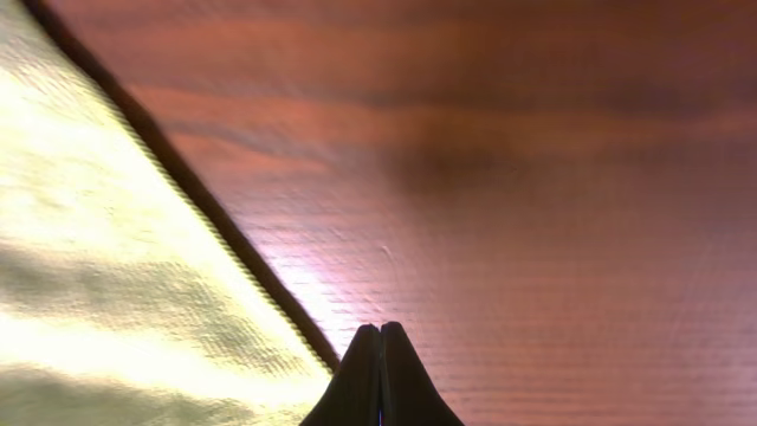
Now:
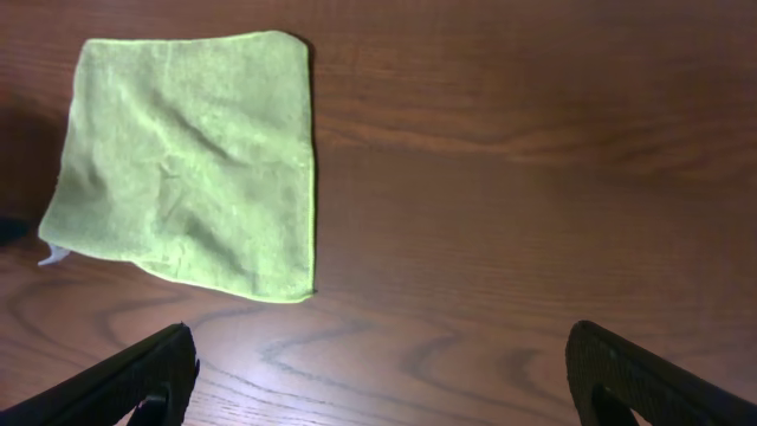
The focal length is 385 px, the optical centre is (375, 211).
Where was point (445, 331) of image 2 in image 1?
out of view
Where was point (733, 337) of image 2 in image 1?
out of view
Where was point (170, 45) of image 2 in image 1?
out of view
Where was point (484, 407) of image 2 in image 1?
out of view
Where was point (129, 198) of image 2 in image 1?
out of view
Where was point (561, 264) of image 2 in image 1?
out of view
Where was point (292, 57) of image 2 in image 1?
out of view
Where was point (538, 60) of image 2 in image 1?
out of view
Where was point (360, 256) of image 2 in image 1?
out of view
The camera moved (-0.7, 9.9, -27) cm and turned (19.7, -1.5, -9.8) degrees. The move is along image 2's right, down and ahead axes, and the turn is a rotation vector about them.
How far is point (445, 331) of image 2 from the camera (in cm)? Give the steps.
In image 1: out of view, so can't triangulate
Depth by eye ≈ 36.8 cm
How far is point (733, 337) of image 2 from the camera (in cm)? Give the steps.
In image 1: out of view, so can't triangulate
Depth by eye ≈ 34.0 cm
